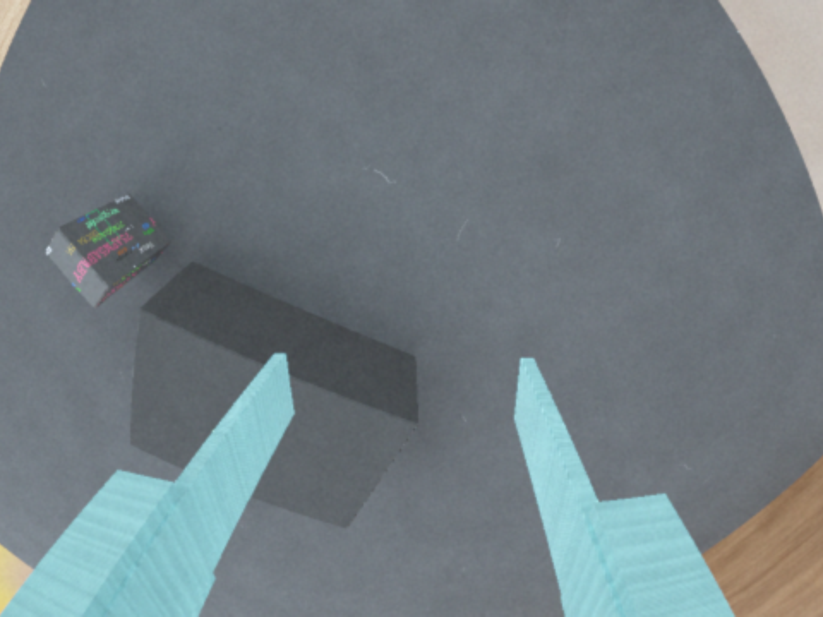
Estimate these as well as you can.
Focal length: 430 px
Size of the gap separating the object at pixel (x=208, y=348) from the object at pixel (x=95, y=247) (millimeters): 16 millimetres
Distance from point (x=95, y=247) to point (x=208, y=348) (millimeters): 69 millimetres
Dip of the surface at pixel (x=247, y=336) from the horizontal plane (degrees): 90 degrees
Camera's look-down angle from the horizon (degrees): 63 degrees
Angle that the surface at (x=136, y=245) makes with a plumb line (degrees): 0 degrees
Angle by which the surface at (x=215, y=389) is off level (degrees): 0 degrees
